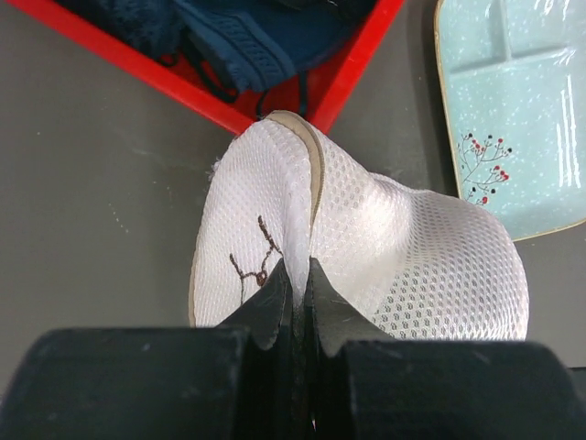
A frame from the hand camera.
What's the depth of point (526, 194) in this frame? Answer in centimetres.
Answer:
Roughly 31.8 centimetres
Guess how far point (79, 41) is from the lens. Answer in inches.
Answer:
Roughly 8.3 inches
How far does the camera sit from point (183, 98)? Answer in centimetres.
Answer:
Roughly 21.9 centimetres
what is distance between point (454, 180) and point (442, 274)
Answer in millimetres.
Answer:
Roughly 174 millimetres
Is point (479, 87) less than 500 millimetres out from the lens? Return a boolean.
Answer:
True
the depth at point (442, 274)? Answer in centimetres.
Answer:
Roughly 17.5 centimetres
